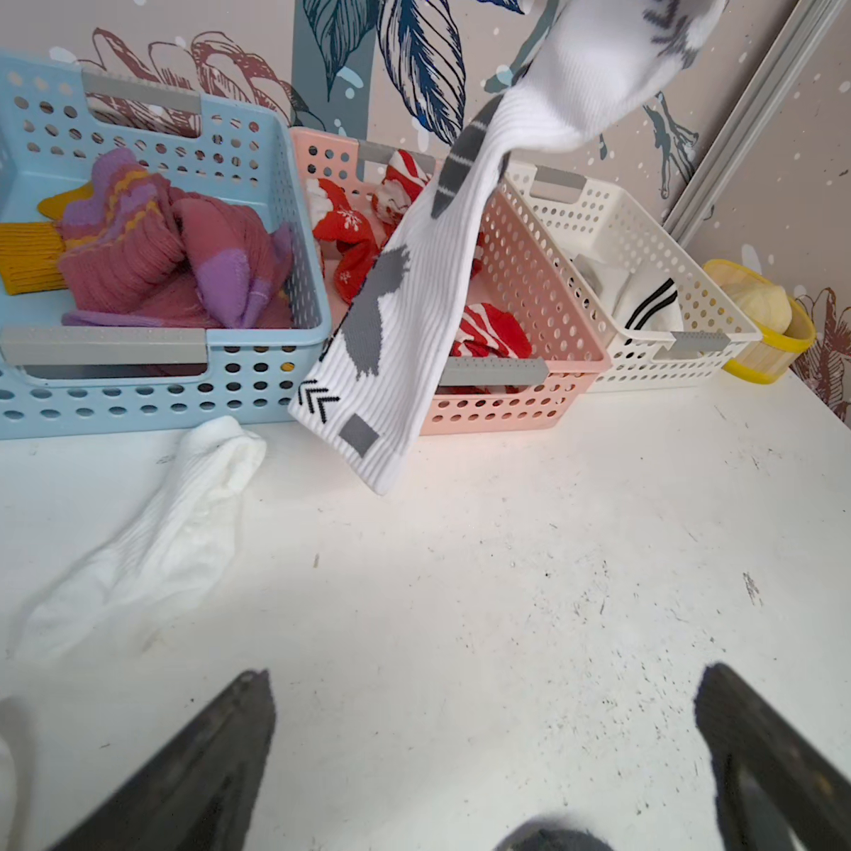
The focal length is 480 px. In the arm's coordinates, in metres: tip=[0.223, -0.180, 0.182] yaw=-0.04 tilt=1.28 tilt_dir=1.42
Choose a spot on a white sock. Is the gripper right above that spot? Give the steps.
White sock: at (157, 569)
Where the gripper would land: (345, 820)
Error right in the image ~ -0.109 m
Error up in the image ~ 0.084 m
Image right, in the arm's axes = (cos(yaw), sin(yaw)) = (cos(-0.04), sin(-0.04)) = (0.999, -0.040)
Image up, in the arm's axes = (-sin(yaw), cos(yaw)) = (0.040, 0.999)
Move = error right * image right + error up * image up = -0.109 * (0.999, -0.040) + 0.084 * (0.040, 0.999) = (-0.106, 0.088) m
Target = tip + move = (0.223, -0.180) + (-0.106, 0.088) = (0.117, -0.092) m
Length of the move = sqrt((-0.106)**2 + 0.088**2) = 0.138 m
Lined up (within 0.02 m)? 0.138 >= 0.02, so no
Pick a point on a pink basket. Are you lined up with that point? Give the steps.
Pink basket: at (526, 273)
Where the gripper would land: (345, 820)
Error right in the image ~ 0.089 m
Error up in the image ~ 0.387 m
Image right, in the arm's axes = (cos(yaw), sin(yaw)) = (cos(-0.04), sin(-0.04)) = (0.999, -0.040)
Image up, in the arm's axes = (-sin(yaw), cos(yaw)) = (0.040, 0.999)
Move = error right * image right + error up * image up = 0.089 * (0.999, -0.040) + 0.387 * (0.040, 0.999) = (0.104, 0.383) m
Target = tip + move = (0.223, -0.180) + (0.104, 0.383) = (0.327, 0.203) m
Length of the move = sqrt(0.104**2 + 0.383**2) = 0.397 m
Lined up (within 0.02 m)? 0.397 >= 0.02, so no
